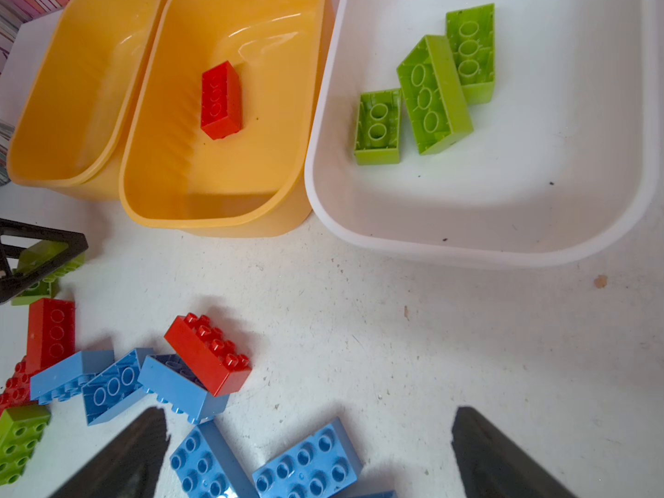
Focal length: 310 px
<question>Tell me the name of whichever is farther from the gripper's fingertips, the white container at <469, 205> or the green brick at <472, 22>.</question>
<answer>the green brick</answer>
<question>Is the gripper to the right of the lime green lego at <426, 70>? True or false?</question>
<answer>false</answer>
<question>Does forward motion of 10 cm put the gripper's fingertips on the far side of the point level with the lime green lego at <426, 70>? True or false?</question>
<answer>false</answer>
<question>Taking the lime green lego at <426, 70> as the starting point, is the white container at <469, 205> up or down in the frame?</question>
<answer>down</answer>
